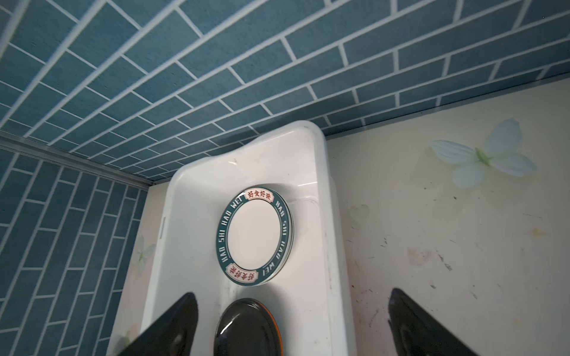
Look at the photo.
> Relative to the claw's center line in the wrist camera, how far up or down is the black plate at x=246, y=329? No need to be exact.
11in down
> Where is the black plate at x=246, y=329 left-right relative to the gripper fingers, and how far? No need to be exact.
3in left
> How much more must the gripper move forward for its fingers to be level with the black plate at x=246, y=329? No need to be exact.
6in
